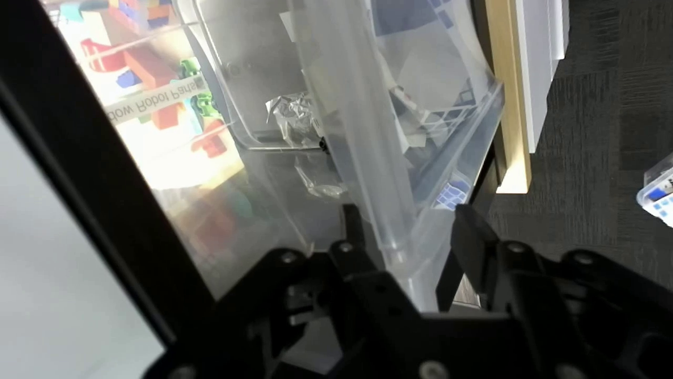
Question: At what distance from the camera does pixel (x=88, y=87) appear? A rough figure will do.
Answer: approximately 3 inches

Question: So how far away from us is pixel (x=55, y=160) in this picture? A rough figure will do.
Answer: approximately 3 inches

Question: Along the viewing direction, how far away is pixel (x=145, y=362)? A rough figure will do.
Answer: approximately 4 inches

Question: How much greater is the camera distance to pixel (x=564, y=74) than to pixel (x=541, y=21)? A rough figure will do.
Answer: approximately 24 inches

